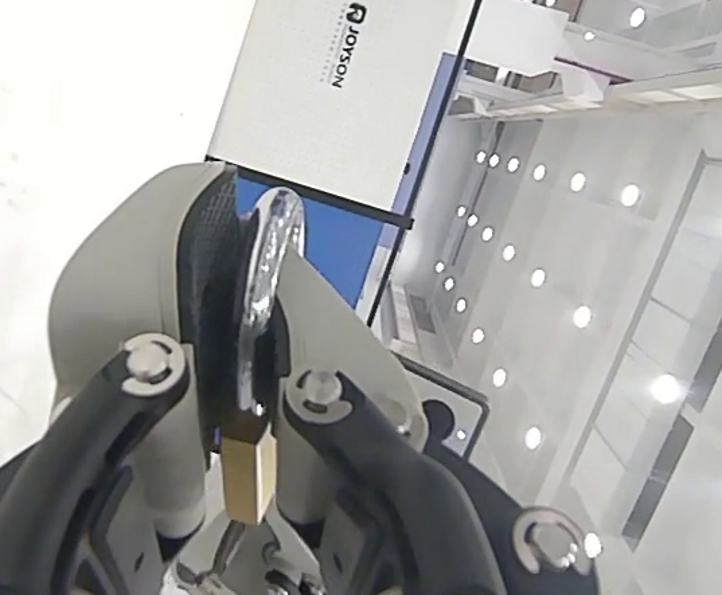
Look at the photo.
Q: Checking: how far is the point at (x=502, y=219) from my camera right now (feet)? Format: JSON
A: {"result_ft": 39.6}
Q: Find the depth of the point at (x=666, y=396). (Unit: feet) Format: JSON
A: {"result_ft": 28.2}
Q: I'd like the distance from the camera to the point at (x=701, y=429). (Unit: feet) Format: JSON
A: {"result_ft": 26.4}
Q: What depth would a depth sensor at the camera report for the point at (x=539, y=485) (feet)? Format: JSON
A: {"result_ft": 33.5}
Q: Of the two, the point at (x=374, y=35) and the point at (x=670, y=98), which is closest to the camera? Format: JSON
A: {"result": "point at (x=374, y=35)"}
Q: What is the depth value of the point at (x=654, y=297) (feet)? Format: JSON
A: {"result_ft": 30.1}
